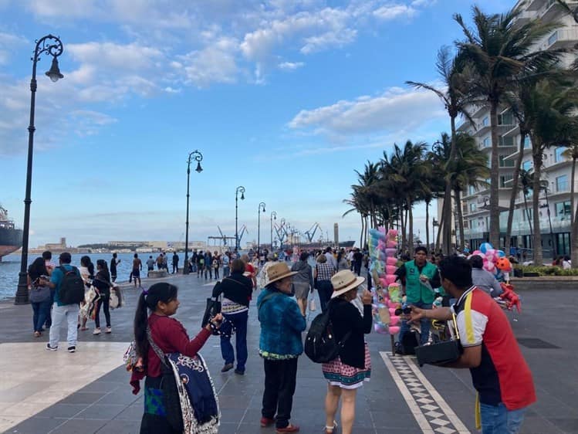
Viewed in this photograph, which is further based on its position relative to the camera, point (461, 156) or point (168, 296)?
point (461, 156)

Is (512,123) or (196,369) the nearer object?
(196,369)

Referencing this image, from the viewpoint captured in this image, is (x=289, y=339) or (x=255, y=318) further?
(x=255, y=318)

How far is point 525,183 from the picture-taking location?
43.1 metres

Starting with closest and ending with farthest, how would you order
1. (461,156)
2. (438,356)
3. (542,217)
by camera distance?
(438,356) < (461,156) < (542,217)

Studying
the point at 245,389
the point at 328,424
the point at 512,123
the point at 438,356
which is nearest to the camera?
the point at 438,356

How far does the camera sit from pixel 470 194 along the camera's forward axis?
240 feet

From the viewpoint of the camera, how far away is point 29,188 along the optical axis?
15.5m

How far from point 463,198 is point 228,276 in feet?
250

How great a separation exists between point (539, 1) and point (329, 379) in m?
61.0

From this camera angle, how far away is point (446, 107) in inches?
986

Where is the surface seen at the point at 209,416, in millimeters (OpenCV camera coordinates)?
(-528, 1326, 2965)

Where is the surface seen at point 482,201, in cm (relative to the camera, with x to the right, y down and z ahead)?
(2767, -215, 6373)

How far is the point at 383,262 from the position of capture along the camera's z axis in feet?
24.7

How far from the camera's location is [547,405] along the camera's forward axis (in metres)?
5.23

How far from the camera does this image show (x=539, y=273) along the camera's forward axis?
20.0m

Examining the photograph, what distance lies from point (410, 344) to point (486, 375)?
242 centimetres

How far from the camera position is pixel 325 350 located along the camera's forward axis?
12.8 ft

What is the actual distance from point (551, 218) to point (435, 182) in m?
17.5

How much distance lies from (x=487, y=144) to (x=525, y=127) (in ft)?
146

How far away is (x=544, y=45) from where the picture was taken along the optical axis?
163 feet

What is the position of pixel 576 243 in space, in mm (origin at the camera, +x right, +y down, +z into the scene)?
(14666, 1362, 22785)

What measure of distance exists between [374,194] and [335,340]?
48.8m
